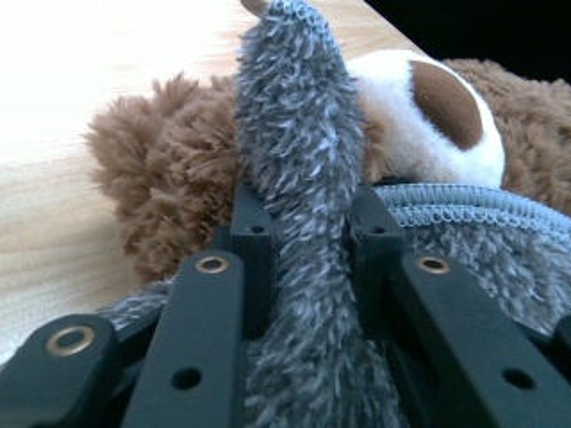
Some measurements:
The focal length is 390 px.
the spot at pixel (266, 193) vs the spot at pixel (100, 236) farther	The spot at pixel (100, 236).
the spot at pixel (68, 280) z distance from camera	15 cm.
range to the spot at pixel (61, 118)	20 cm.
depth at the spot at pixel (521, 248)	10 cm.
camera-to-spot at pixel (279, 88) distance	10 cm.
